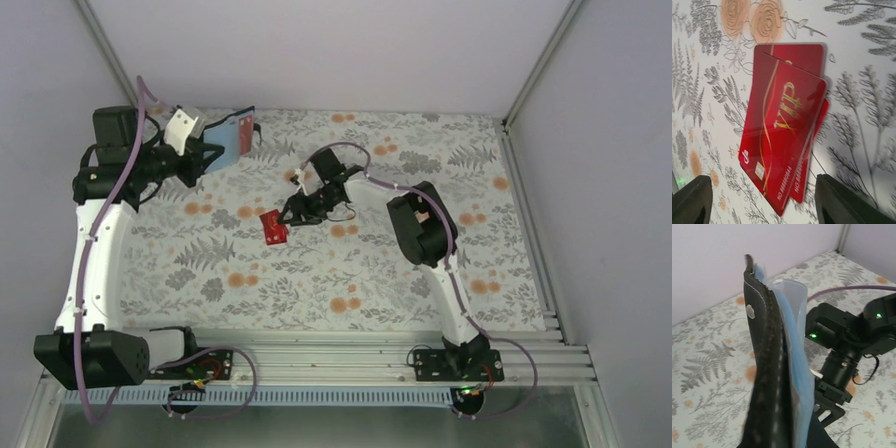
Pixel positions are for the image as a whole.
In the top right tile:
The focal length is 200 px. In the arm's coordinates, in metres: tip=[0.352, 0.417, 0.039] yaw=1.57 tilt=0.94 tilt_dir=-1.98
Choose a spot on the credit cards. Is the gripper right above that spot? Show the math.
Credit cards: pixel (782, 126)
Spot straight below the gripper: (800, 172)
Offset right in the image: about -0.013 m
Offset up in the image: about 0.024 m
Image right, in the arm's axes = (cos(yaw), sin(yaw)) = (cos(1.57), sin(1.57)) = (0.001, 1.000)
Image up, in the arm's axes = (-sin(yaw), cos(yaw)) = (-1.000, 0.001)
Move = offset right * image right + offset up * image up = -0.013 * (0.001, 1.000) + 0.024 * (-1.000, 0.001) = (-0.024, -0.013) m
New position = tip + move = (0.352, 0.417) + (-0.024, -0.013) = (0.328, 0.404) m
Length of the move = sqrt((-0.024)^2 + (-0.013)^2) = 0.027 m
Lined up (within 0.02 m)? 0.027 >= 0.02, so no
